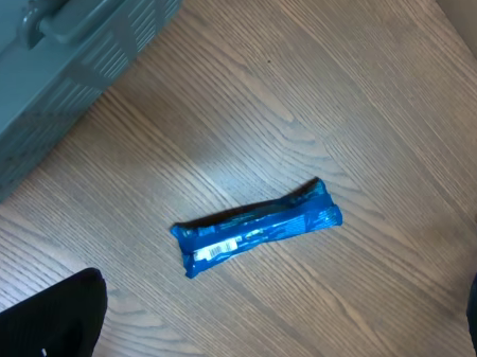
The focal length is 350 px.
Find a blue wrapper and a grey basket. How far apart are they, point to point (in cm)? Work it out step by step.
Blue wrapper: pixel (292, 215), depth ≈ 39.9 cm
Grey basket: pixel (13, 112), depth ≈ 16.1 cm
Offset in the image plane ≈ 16.1 cm
Depth offset = 39.9 − 16.1 = 23.8 cm
Distance = √(offset in the image plane² + depth offset²) = √(16.1² + 23.8²) = 28.7 cm
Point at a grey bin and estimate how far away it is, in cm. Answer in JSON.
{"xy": [34, 58], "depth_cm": 16.1}
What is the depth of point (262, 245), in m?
0.426
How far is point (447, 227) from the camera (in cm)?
50.2
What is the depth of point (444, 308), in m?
0.516
